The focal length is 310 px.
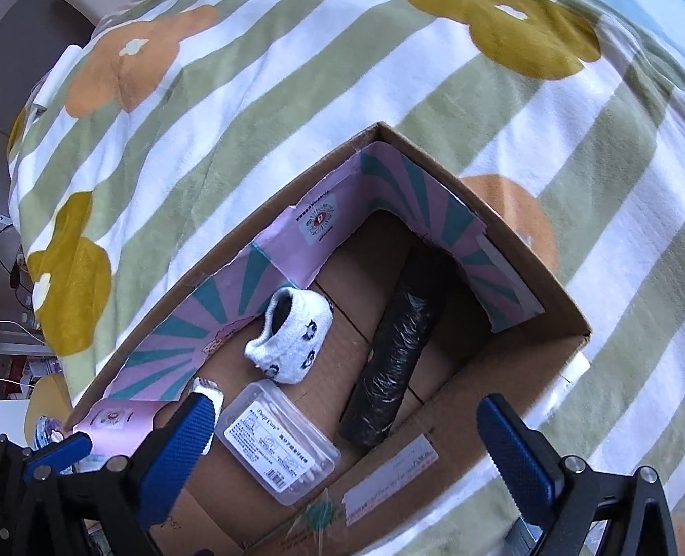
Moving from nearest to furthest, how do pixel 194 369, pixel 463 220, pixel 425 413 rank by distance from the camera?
pixel 463 220 < pixel 425 413 < pixel 194 369

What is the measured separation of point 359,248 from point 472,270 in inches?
3.50

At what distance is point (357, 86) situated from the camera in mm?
264

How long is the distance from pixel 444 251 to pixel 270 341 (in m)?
0.134

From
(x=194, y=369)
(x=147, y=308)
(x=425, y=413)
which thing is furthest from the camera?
(x=147, y=308)

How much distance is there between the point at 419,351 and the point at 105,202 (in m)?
0.402

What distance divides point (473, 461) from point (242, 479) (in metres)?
0.190

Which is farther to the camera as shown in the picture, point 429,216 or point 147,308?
point 147,308

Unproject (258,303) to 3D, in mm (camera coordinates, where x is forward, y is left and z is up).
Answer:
(215, 60, -18)

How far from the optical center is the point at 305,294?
0.203m

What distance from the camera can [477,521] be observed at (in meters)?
0.184

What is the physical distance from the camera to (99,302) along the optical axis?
26.7cm

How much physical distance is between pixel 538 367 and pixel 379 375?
0.347ft

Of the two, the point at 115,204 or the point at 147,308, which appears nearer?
the point at 147,308

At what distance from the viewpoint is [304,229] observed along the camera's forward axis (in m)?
0.183

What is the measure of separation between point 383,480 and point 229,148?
1.012ft

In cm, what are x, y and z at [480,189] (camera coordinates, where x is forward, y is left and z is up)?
(23.5, -11.5, 7.7)

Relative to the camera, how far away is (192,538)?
0.524ft

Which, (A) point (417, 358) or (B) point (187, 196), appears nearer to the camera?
(A) point (417, 358)

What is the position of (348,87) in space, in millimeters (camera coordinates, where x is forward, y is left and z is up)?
(266, -5, 190)

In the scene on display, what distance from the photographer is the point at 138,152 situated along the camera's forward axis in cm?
29.9

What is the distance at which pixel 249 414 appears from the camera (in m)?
0.195

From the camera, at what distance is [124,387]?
162 mm
